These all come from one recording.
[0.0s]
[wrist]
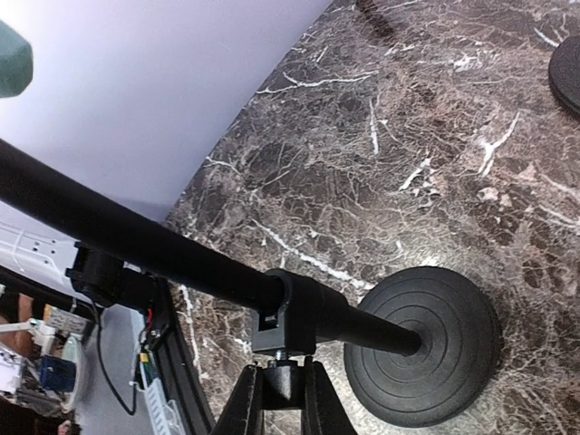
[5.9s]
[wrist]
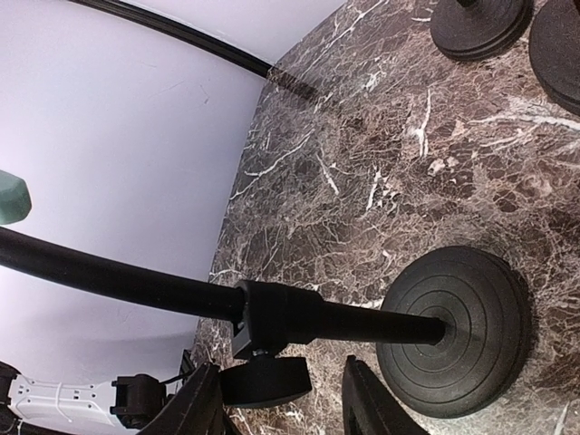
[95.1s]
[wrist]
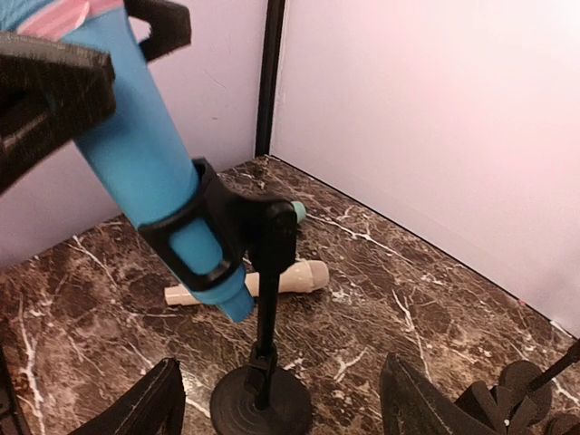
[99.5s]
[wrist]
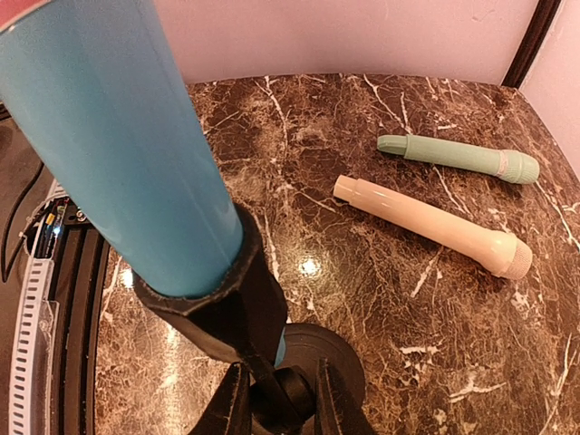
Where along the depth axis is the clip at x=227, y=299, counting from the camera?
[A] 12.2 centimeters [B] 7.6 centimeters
[B] 7.6 centimeters
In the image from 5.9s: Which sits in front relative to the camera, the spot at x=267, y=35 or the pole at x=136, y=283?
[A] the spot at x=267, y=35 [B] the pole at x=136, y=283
[B] the pole at x=136, y=283
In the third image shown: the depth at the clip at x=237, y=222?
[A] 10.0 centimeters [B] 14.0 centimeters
[B] 14.0 centimeters
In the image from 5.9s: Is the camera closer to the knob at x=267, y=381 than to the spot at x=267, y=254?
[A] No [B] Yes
[B] Yes
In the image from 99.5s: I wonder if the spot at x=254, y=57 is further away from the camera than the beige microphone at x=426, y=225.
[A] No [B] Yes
[B] Yes
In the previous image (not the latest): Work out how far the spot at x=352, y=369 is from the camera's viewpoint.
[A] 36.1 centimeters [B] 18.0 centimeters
[A] 36.1 centimeters
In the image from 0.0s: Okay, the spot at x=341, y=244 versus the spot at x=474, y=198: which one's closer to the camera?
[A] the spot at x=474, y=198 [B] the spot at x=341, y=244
[A] the spot at x=474, y=198
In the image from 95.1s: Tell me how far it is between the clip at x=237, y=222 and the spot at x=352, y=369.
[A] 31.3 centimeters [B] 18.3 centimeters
[A] 31.3 centimeters
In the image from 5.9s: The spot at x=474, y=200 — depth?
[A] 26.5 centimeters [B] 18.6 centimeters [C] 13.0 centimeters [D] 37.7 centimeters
[B] 18.6 centimeters
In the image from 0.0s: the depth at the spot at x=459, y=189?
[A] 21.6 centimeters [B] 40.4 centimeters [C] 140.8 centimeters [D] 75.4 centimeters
[A] 21.6 centimeters
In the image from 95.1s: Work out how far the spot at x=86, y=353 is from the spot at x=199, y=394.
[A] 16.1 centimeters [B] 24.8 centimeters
[A] 16.1 centimeters
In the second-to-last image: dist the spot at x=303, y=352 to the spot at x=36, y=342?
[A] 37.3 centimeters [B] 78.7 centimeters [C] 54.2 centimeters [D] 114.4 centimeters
[A] 37.3 centimeters
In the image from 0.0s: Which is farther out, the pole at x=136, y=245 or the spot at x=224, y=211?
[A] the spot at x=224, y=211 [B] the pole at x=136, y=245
[A] the spot at x=224, y=211
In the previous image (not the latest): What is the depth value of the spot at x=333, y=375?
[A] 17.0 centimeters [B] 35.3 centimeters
[B] 35.3 centimeters
